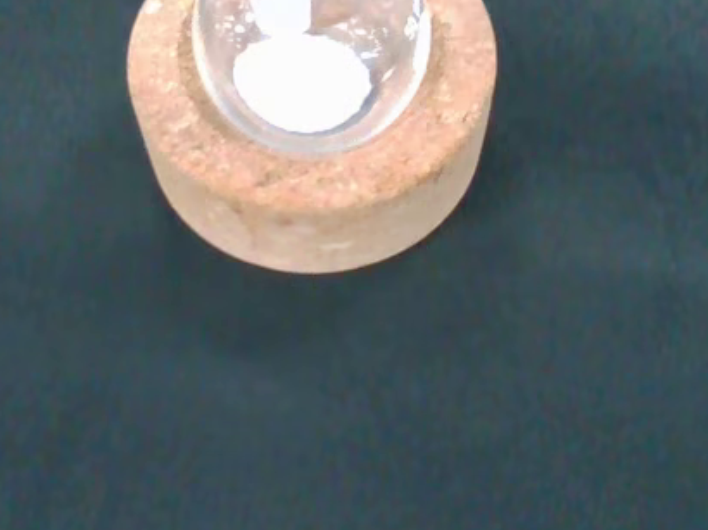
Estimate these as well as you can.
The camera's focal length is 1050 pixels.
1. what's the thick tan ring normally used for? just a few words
holding round-bottomed glassware steady
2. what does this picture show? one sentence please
a clear, rounded glass vessel sits in a cork ring on a dark surface, with the top of it cut off by the edge of the photo.
3. Compute the depth of the flask near [309, 11] in camera coordinates.
19.4 centimeters.
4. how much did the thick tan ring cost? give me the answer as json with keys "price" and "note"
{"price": null, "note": "can't tell the price from a photo"}
5. I'd like the distance from the camera to the point at [612, 377].
22.3 centimeters.
